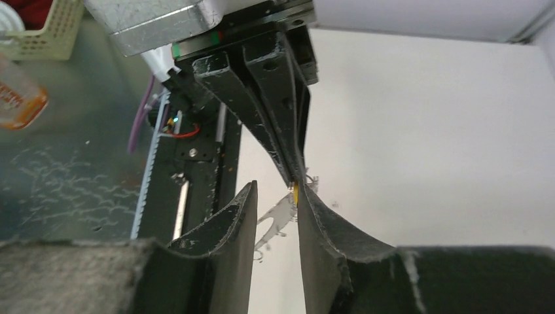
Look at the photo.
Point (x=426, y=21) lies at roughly 0.692 m from the camera.
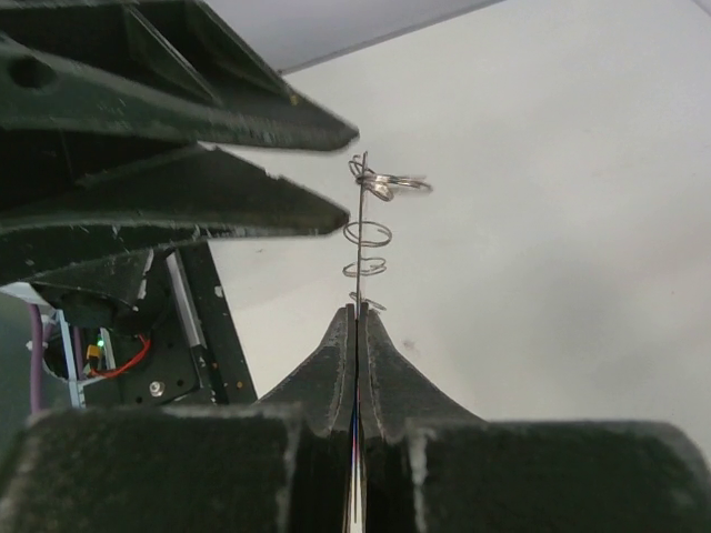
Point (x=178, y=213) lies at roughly 0.139 m from the camera.
